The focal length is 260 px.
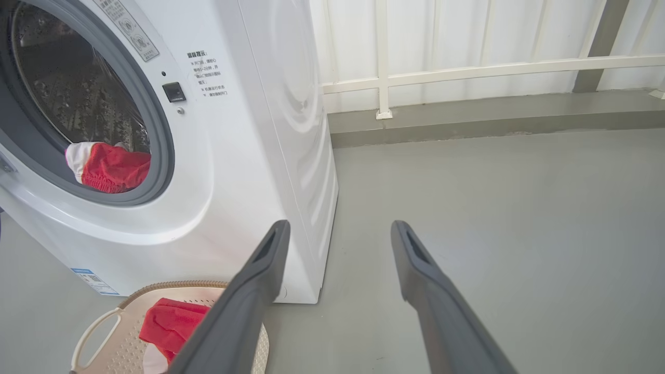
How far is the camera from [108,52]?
0.266 metres

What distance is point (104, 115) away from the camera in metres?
0.507

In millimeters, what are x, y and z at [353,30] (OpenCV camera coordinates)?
(71, -530, 865)

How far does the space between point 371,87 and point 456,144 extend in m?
0.377

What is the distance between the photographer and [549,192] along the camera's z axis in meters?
0.655

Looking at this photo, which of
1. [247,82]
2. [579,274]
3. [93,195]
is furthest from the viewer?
[579,274]

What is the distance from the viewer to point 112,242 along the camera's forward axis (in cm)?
45.0

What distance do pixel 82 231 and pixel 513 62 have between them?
4.309 feet

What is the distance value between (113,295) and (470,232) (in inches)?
33.91

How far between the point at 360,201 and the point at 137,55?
0.594 meters

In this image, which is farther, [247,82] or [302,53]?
[302,53]

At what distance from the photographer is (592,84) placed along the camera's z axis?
0.919 meters

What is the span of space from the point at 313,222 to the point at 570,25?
3.510 feet

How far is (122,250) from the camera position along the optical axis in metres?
0.462

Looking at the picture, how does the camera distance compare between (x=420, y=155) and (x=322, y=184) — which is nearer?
(x=322, y=184)

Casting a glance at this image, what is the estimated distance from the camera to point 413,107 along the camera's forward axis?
1.059 m

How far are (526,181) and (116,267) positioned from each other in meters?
1.025

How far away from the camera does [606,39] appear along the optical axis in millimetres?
780

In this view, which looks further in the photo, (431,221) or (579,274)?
(431,221)

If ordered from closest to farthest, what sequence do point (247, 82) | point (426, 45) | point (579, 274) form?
point (247, 82)
point (579, 274)
point (426, 45)

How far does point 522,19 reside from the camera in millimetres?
820

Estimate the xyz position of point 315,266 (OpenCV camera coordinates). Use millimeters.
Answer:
(-33, 157, 492)

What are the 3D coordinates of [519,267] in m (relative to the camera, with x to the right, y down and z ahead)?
(0.379, 0.167, 0.506)
